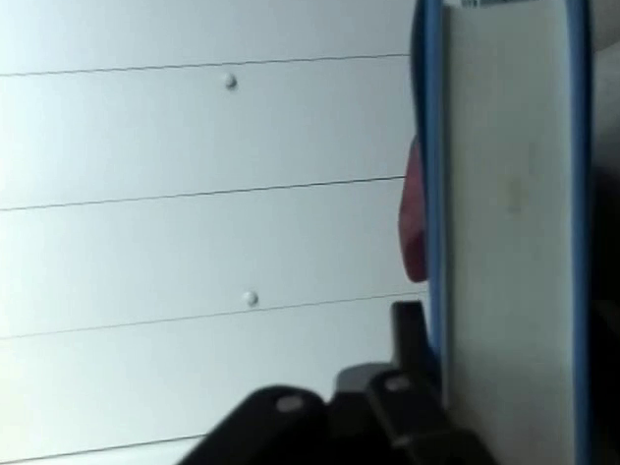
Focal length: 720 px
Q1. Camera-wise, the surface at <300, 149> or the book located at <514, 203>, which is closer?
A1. The book located at <514, 203>.

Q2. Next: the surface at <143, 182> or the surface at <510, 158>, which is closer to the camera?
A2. The surface at <510, 158>.

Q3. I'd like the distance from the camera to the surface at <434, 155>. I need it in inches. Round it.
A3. 5 inches.

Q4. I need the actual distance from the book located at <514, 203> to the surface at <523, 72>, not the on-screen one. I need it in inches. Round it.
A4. 1 inch.

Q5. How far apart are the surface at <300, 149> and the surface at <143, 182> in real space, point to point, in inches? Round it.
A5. 19 inches.

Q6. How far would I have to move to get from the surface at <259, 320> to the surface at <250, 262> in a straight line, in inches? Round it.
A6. 7 inches.

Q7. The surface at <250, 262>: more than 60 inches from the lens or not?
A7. Yes.

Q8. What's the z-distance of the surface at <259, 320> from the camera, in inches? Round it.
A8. 91 inches.

